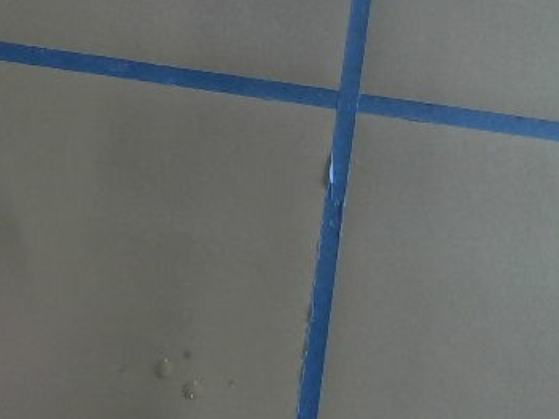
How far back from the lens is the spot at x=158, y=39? 37.9 cm.
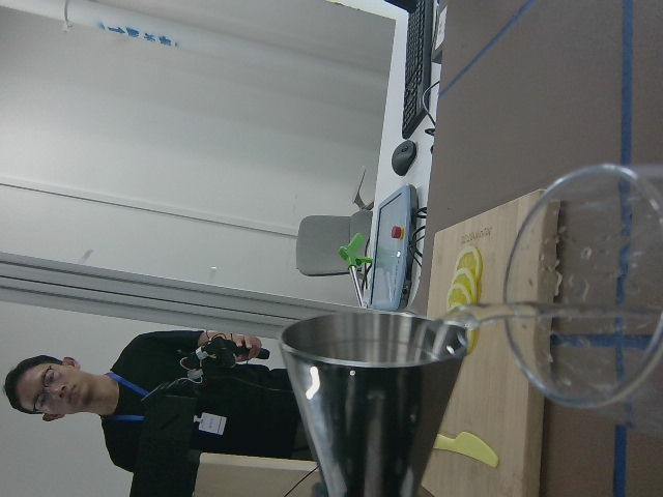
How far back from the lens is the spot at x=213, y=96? 265.8 cm.
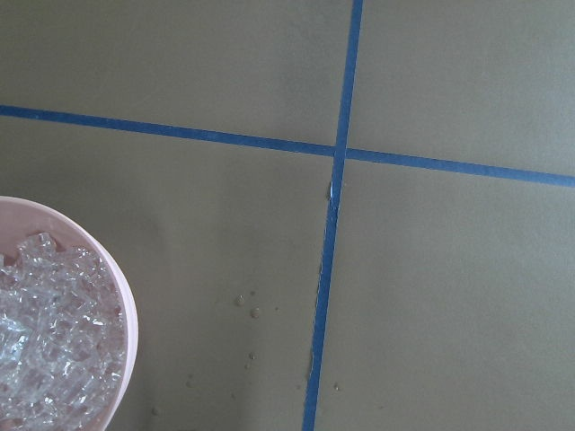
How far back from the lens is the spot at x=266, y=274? 37.3 cm.
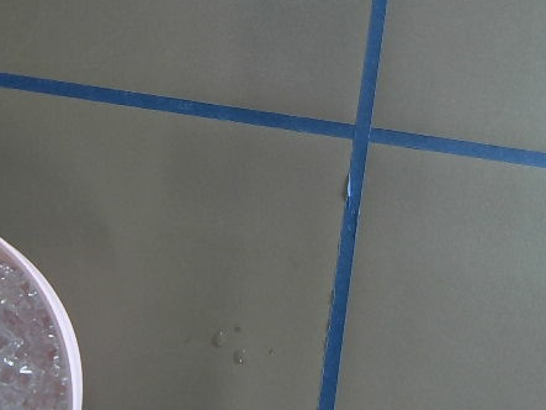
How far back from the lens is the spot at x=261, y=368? 36.6 cm.
